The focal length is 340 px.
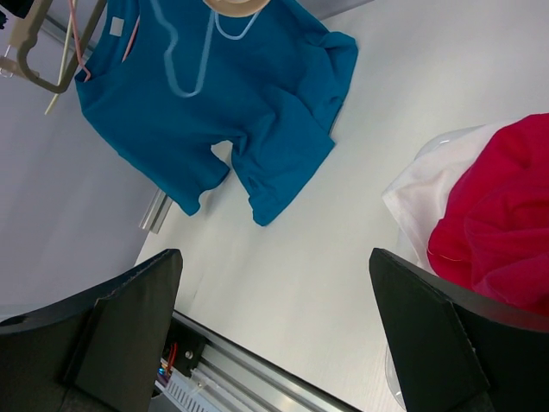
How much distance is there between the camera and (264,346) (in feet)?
1.635

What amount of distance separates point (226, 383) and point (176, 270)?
0.439 m

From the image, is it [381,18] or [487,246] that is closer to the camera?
[487,246]

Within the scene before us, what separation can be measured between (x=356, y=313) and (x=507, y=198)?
0.847ft

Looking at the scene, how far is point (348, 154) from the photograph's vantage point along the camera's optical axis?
55.7 centimetres

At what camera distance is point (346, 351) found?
41.7cm

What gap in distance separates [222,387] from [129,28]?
0.571 meters

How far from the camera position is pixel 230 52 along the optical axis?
2.017 ft

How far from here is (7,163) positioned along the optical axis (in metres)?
0.681

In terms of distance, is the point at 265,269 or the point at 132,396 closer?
the point at 132,396

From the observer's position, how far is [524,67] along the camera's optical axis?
429mm

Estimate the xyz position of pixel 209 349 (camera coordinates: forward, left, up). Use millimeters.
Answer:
(560, 109, -239)

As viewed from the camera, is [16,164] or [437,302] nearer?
[437,302]

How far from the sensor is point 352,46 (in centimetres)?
64.3

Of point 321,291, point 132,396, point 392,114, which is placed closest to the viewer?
point 132,396

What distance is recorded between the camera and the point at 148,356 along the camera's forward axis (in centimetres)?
11.1

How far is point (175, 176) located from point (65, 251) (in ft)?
1.130

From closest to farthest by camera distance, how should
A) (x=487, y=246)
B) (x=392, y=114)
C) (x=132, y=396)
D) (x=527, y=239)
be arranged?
(x=132, y=396) < (x=527, y=239) < (x=487, y=246) < (x=392, y=114)

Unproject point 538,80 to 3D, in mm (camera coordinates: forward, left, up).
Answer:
(412, -326, 155)

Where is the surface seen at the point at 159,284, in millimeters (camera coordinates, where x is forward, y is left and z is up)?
(122, 42, -29)

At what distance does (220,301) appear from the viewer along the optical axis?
602 mm

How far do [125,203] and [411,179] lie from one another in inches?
29.02

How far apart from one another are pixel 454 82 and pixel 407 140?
4.19 inches
